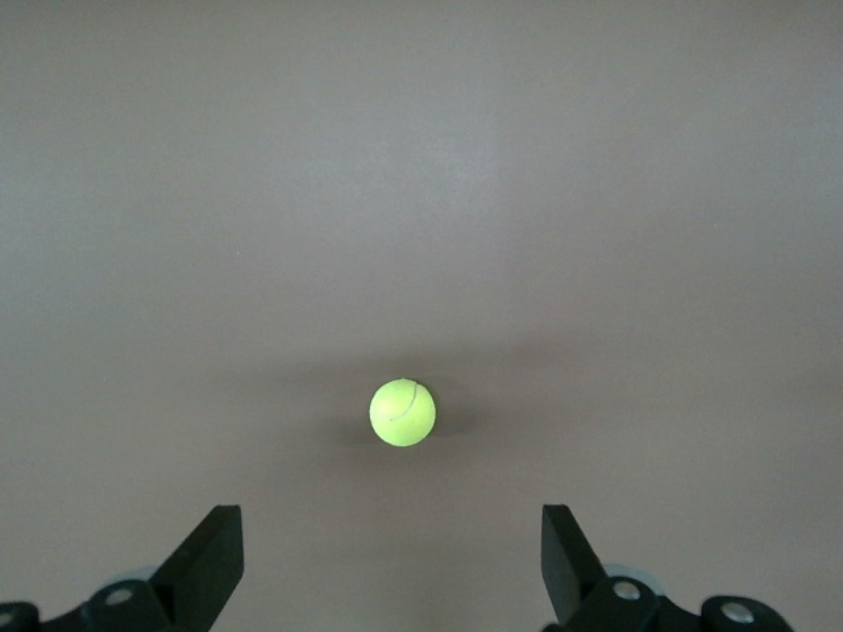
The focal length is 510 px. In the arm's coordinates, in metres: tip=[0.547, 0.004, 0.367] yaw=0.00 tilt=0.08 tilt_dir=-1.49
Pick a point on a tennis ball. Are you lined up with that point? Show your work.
Tennis ball: pixel (402, 411)
Going straight down, the gripper lands at: (413, 317)
Error right in the image ≈ -0.013 m
Error up in the image ≈ -0.086 m
Image right, in the arm's axes = (cos(yaw), sin(yaw)) = (cos(0.00), sin(0.00)) = (1.000, 0.000)
Image up, in the arm's axes = (-sin(yaw), cos(yaw)) = (0.000, 1.000)
Move = error right · image right + error up · image up = -0.013 · (1.000, 0.000) + (-0.086) · (0.000, 1.000) = (-0.013, -0.086) m
New position = tip + move = (0.547, 0.004) + (-0.013, -0.086) = (0.534, -0.082) m
Distance to move = √((-0.013)² + (-0.086)²) = 0.087 m
Lined up (within 0.02 m)? 0.087 ≥ 0.02, so no
